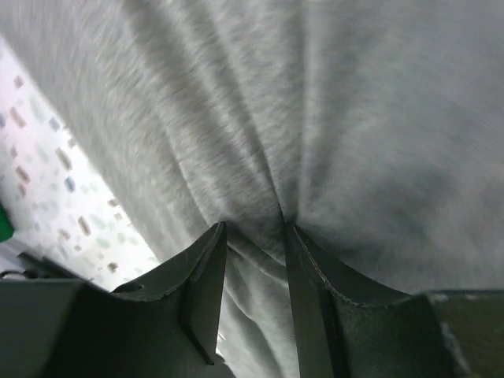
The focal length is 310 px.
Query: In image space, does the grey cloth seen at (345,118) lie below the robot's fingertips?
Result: No.
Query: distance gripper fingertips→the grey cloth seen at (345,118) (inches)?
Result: ~2.7 inches.
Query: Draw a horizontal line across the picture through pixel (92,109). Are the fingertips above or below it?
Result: Below.
